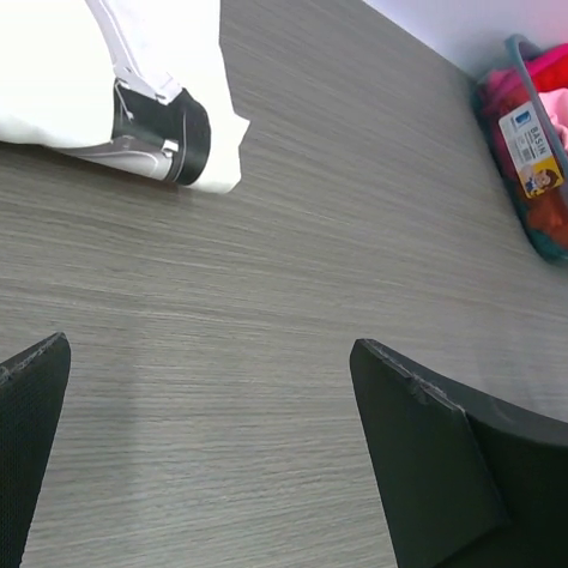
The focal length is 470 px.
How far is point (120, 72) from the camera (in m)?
0.249
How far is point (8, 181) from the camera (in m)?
0.260
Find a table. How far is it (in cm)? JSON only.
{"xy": [320, 240], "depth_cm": 39.5}
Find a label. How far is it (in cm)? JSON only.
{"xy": [532, 149], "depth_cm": 63.3}
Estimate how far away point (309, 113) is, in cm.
45.4
